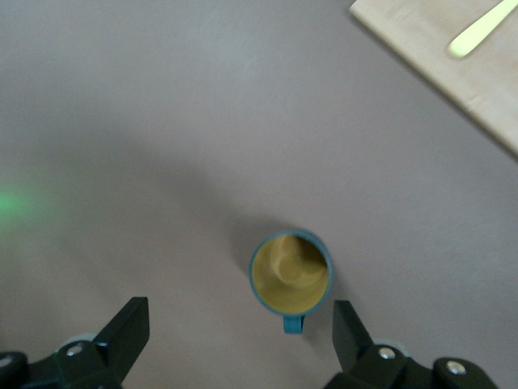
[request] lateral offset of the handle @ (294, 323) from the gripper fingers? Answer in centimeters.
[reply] 4.3 cm right
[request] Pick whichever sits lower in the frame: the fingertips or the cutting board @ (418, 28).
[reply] the fingertips
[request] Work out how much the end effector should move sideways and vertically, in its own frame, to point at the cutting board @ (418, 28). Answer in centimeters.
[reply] 19.4 cm right and 24.3 cm up
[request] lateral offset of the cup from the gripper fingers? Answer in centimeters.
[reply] 4.6 cm right
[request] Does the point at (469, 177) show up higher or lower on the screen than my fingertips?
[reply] higher
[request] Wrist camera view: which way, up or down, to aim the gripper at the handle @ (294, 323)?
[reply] down
